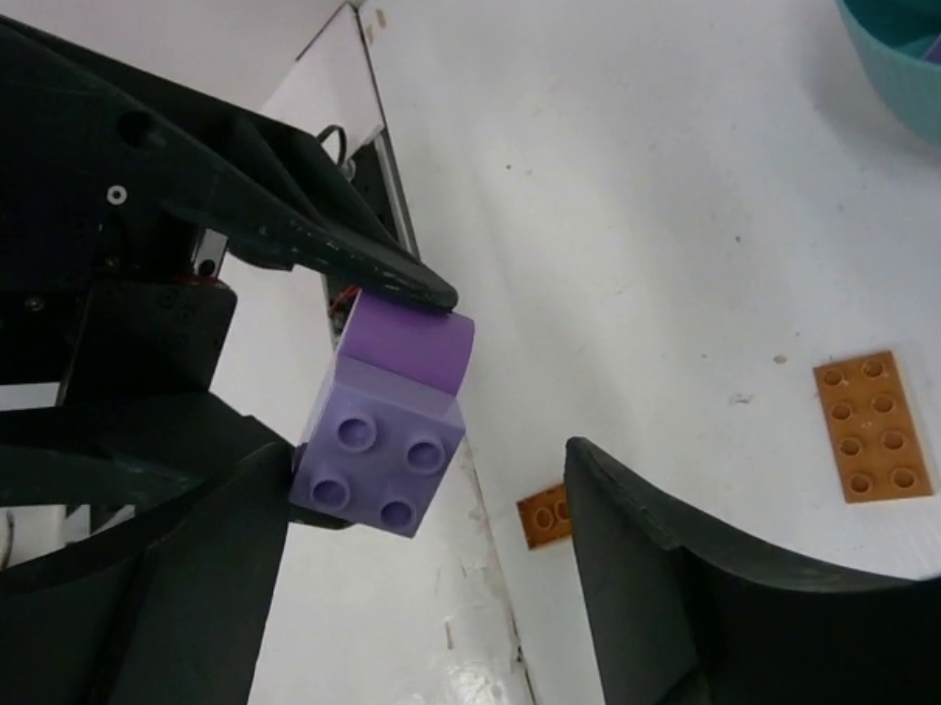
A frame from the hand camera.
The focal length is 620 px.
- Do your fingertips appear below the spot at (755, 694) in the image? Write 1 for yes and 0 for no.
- 0.
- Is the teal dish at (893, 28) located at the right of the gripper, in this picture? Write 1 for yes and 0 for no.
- 1
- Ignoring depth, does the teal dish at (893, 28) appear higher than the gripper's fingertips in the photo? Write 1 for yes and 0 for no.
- 1.
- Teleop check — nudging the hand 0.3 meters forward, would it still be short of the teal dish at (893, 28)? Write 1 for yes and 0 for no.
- 0
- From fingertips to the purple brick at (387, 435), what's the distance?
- The fingertips are 1.8 centimeters from the purple brick at (387, 435).
